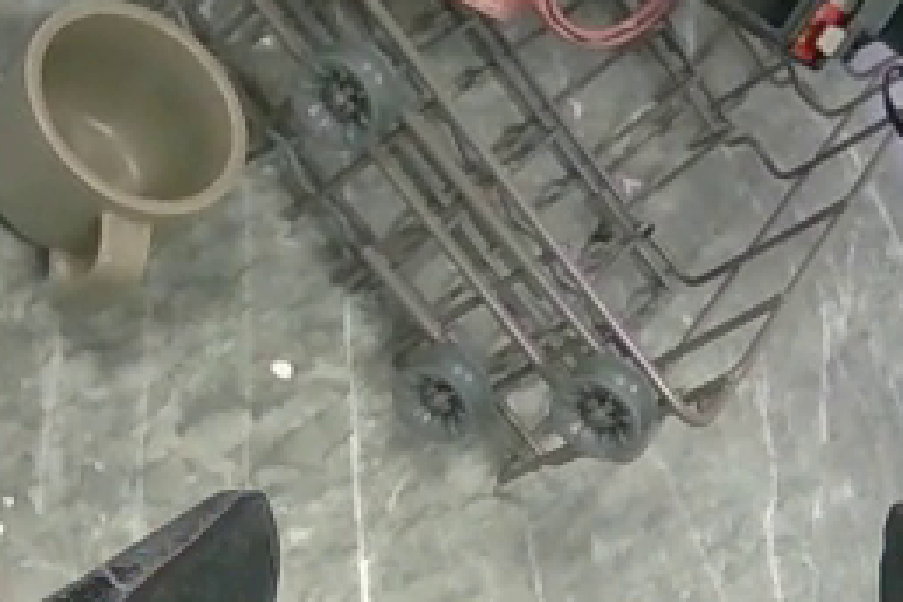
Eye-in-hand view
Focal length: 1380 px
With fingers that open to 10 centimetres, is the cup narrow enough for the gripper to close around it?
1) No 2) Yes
2) Yes
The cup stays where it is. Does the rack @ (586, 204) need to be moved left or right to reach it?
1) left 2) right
1) left
